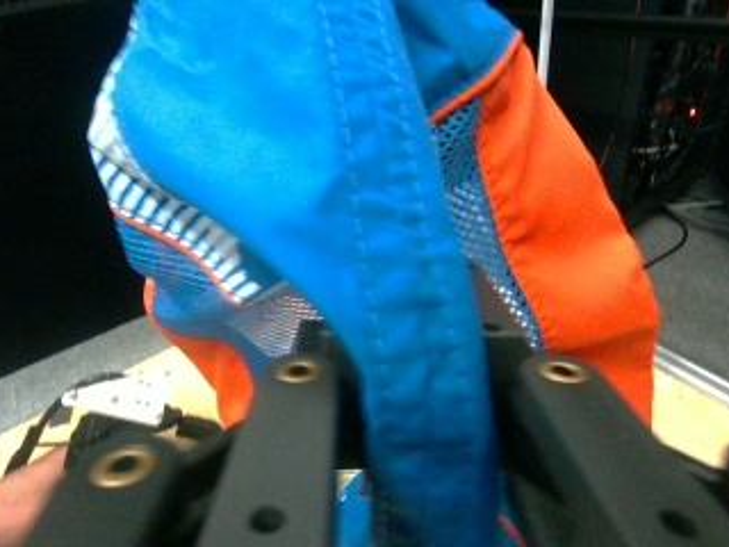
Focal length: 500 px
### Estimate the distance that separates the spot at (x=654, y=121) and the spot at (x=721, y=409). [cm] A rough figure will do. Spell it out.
one hundred fifty-four centimetres

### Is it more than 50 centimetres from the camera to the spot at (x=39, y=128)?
yes

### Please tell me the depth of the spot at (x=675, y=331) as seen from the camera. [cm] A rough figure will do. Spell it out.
one hundred forty centimetres

